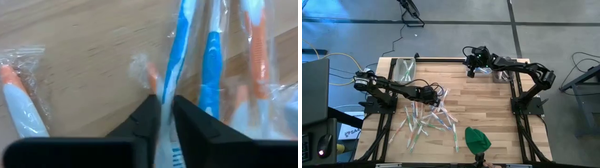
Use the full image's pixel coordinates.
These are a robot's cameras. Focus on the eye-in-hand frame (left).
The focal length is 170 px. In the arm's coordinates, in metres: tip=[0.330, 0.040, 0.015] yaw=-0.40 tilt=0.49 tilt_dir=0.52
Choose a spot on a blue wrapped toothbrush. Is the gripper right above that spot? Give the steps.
Blue wrapped toothbrush: pixel (178, 57)
Where the gripper would land: (163, 104)
Offset right in the picture ~ 0.007 m
Offset up in the picture ~ 0.030 m
Picture right, in the arm's axes = (cos(yaw), sin(yaw)) = (cos(-0.40), sin(-0.40)) = (0.921, -0.389)
Picture up, in the arm's axes = (-sin(yaw), cos(yaw)) = (0.389, 0.921)
Move = offset right * picture right + offset up * picture up = 0.007 * (0.921, -0.389) + 0.030 * (0.389, 0.921) = (0.018, 0.025) m
Target = tip + move = (0.330, 0.040) + (0.018, 0.025) = (0.348, 0.065) m
Length of the move = sqrt(0.018**2 + 0.025**2) = 0.031 m
Lined up (within 0.02 m)? 0.031 >= 0.02, so no
